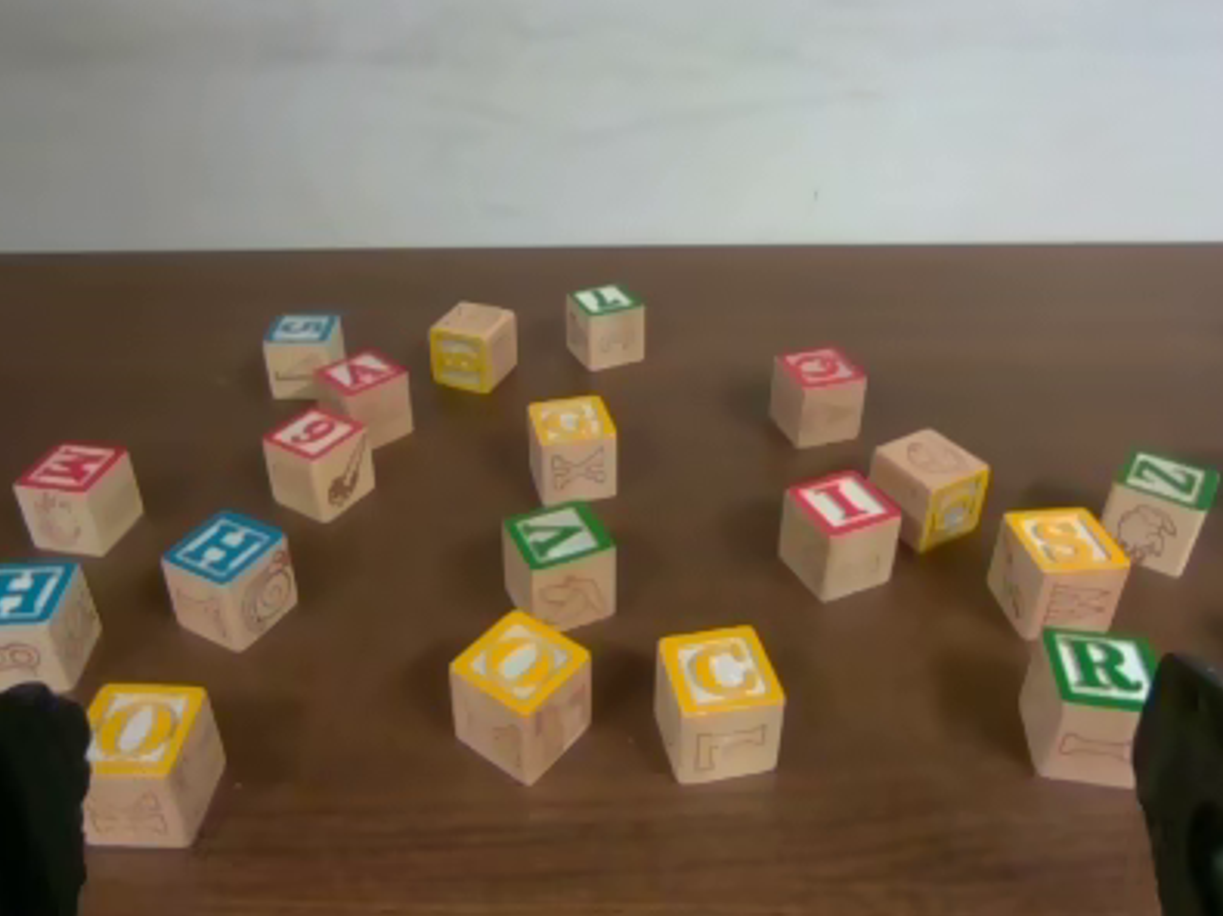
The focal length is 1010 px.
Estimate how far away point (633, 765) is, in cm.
29.6
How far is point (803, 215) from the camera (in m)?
0.63
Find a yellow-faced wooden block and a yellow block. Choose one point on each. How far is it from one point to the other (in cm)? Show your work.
Yellow-faced wooden block: pixel (156, 753), depth ≈ 26.4 cm
Yellow block: pixel (719, 666), depth ≈ 29.1 cm
Offset in the image plane ≈ 15.3 cm
Depth offset = 29.1 − 26.4 = 2.7 cm
Straight-line distance = √(offset in the image plane² + depth offset²) = √(15.3² + 2.7²) = 15.5 cm
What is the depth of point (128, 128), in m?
0.60
